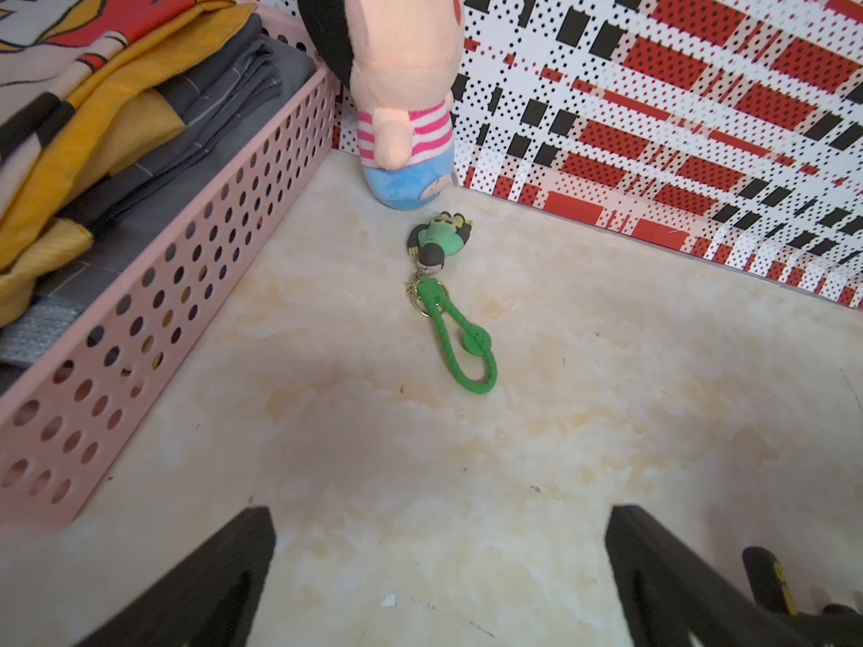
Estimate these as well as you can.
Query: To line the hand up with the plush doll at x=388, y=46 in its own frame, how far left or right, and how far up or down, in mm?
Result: 29 mm left, 125 mm up
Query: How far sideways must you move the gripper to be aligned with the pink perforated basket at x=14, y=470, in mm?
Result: 142 mm left
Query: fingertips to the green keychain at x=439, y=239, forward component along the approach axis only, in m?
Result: 0.220 m
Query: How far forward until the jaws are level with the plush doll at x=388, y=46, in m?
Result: 0.193 m
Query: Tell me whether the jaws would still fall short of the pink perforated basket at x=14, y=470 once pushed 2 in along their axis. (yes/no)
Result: No
